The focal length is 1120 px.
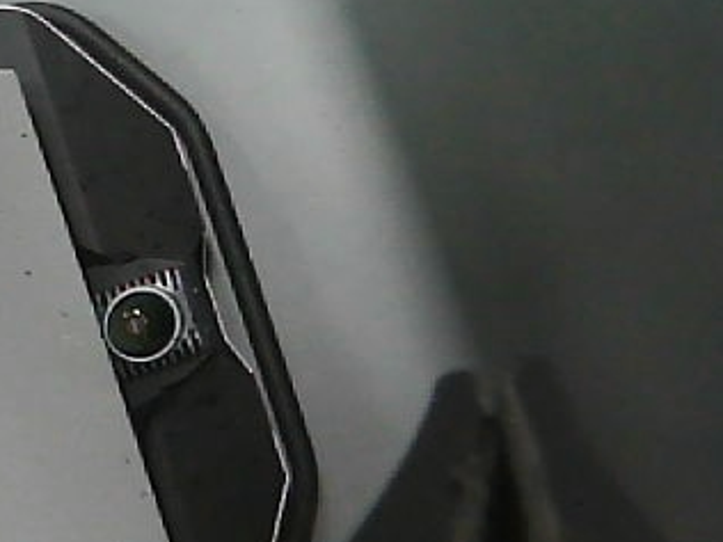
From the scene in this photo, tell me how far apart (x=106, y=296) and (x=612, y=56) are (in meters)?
0.413

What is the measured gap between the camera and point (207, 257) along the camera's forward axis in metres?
0.868

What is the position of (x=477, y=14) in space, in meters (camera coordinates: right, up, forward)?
(0.095, 0.213, 0.919)

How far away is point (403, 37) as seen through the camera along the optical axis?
942 millimetres

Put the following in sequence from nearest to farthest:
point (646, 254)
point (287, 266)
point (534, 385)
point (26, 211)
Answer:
point (534, 385) < point (26, 211) < point (646, 254) < point (287, 266)

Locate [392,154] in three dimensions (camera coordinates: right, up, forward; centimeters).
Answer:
(2.5, 9.8, 94.4)

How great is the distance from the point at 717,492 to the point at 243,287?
397 millimetres

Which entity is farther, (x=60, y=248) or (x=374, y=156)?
(x=374, y=156)

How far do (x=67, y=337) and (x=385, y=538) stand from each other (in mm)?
652

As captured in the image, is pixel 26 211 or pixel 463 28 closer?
pixel 26 211

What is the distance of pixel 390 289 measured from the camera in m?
0.943

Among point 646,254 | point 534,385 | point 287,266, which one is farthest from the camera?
point 287,266

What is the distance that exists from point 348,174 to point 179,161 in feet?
0.483

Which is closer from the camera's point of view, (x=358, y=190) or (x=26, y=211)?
(x=26, y=211)

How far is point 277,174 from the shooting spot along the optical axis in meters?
0.948

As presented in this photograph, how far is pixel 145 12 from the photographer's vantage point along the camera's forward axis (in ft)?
3.142

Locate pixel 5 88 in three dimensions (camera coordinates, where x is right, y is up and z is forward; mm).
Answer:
(-223, 117, 734)

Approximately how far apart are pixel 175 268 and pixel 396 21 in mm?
299

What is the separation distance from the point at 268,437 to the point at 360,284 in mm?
159

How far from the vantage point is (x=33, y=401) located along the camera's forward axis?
2.183 feet

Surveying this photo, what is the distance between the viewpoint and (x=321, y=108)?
37.37 inches

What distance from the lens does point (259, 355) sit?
34.68 inches

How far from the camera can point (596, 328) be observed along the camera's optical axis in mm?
900
